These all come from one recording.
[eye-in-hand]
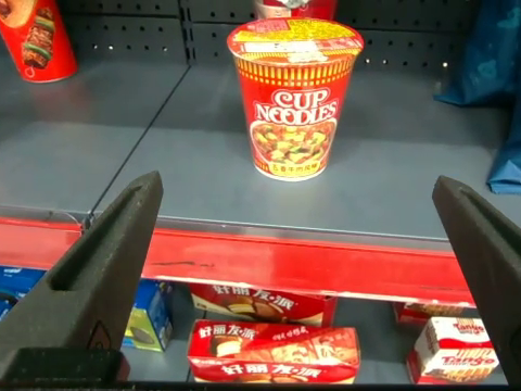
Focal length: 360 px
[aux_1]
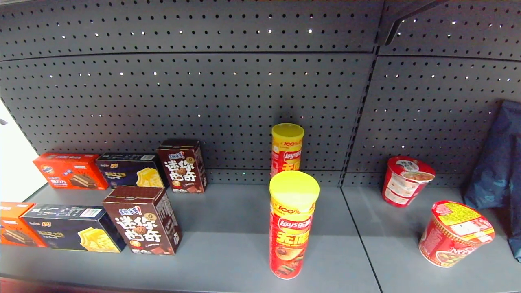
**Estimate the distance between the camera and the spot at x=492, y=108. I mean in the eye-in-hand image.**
39.0 centimetres

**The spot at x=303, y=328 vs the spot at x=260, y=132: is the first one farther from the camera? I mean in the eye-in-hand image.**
yep

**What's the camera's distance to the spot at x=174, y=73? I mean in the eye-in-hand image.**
46.3 centimetres

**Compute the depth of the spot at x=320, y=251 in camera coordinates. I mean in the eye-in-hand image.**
25.3 centimetres

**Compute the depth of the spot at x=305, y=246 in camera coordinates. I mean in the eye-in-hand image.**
25.4 centimetres

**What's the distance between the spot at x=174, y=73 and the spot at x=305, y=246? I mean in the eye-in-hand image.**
31.7 centimetres

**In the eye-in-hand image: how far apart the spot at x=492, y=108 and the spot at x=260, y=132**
28.9 centimetres

